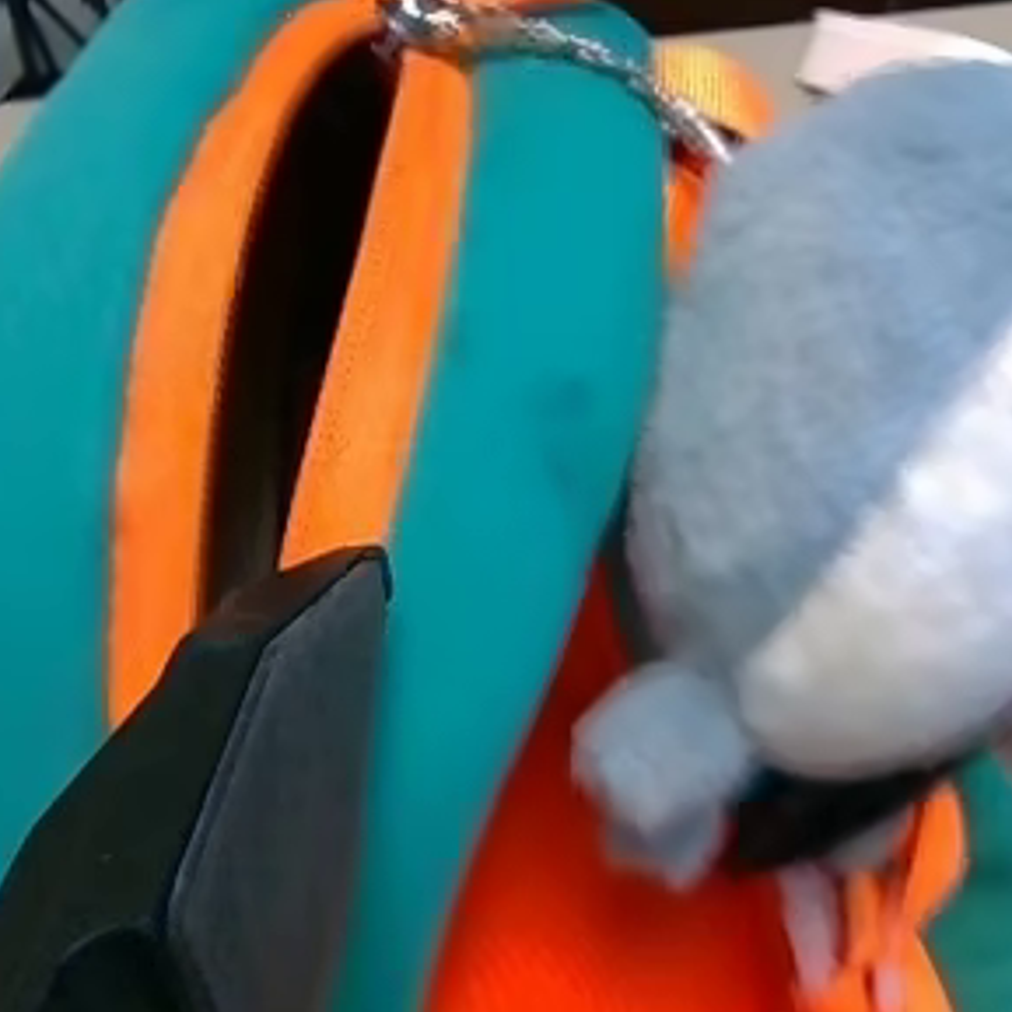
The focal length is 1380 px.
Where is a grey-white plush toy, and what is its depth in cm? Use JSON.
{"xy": [950, 344], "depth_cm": 14.2}
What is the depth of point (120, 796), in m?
0.086
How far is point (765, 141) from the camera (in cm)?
16.8
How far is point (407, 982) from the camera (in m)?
0.143
